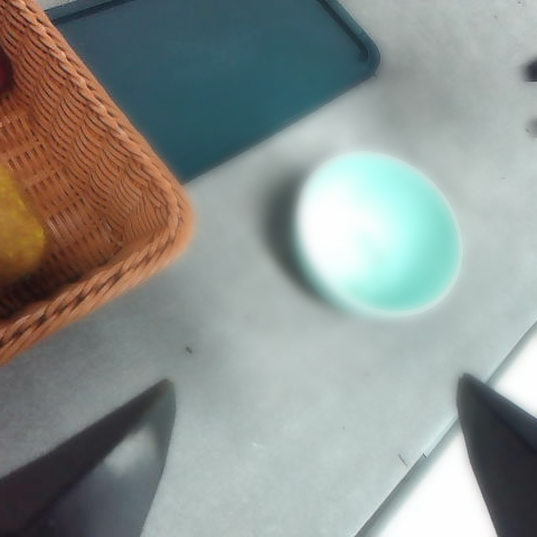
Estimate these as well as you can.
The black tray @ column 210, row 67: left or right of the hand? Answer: left
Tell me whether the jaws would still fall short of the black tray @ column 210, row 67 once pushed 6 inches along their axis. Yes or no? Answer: Yes.
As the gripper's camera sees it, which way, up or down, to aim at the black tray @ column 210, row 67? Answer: up
